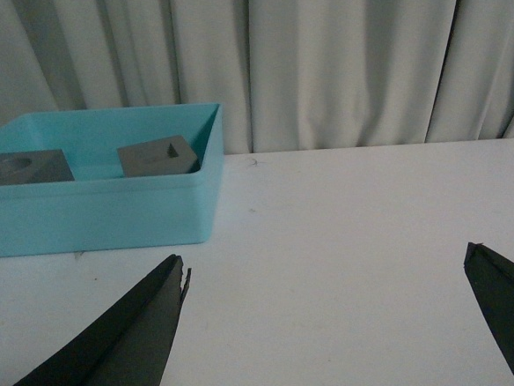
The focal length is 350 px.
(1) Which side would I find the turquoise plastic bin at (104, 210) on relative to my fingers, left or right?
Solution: Left
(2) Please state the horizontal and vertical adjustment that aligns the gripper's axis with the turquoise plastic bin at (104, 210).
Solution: 0.206 m to the left, 0.154 m down
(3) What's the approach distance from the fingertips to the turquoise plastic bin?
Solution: 0.240 m
